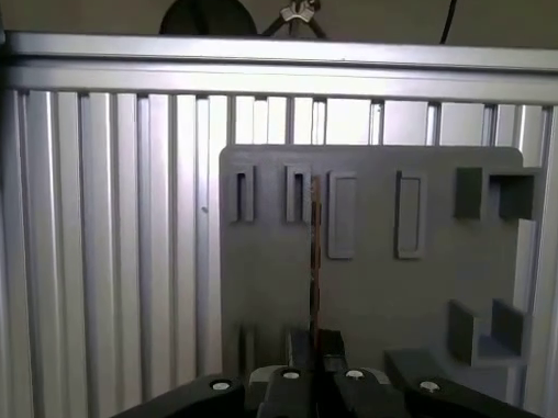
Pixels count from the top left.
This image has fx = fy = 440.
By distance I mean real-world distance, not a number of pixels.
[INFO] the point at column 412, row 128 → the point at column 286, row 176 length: 9.4 cm
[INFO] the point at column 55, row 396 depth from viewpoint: 30.7 cm
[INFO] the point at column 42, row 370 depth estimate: 30.6 cm
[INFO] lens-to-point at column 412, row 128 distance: 29.8 cm
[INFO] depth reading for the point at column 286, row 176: 28.2 cm
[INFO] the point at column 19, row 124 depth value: 29.3 cm
